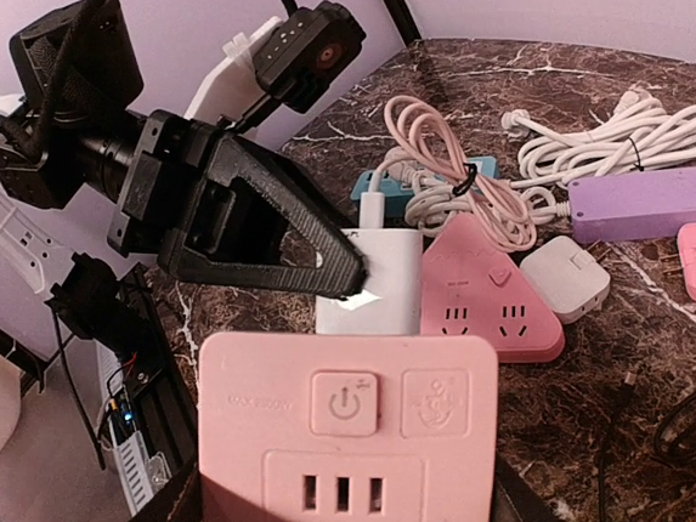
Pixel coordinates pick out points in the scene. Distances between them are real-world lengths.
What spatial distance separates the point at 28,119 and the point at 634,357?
0.45m

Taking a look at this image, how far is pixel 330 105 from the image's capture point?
28.63 inches

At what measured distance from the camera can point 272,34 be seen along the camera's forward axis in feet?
0.57

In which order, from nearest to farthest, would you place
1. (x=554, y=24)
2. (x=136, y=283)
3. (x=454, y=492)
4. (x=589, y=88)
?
(x=454, y=492)
(x=589, y=88)
(x=554, y=24)
(x=136, y=283)

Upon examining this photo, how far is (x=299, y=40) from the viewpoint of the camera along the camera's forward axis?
0.546ft

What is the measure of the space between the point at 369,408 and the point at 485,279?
235 mm

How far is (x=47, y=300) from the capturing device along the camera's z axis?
0.40m

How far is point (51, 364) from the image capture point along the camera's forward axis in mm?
623

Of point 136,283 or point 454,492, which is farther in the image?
point 136,283

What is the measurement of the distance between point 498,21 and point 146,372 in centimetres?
77.2

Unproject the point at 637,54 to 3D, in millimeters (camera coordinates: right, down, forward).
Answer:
(399, -284, 429)

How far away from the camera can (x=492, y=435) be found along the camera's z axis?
0.07 metres

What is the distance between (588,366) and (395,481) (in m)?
0.24

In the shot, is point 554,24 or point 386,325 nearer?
point 386,325

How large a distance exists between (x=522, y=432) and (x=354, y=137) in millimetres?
479

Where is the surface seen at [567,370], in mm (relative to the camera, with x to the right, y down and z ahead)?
(151, 76, 253)

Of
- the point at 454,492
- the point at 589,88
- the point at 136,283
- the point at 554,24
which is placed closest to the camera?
the point at 454,492

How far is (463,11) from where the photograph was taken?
658 millimetres

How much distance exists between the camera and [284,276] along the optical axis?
161 mm

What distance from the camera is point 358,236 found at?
0.16 meters

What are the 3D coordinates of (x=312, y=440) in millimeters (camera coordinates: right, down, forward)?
(-7, 34, 74)

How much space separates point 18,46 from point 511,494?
0.899 feet

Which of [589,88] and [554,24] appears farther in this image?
[554,24]
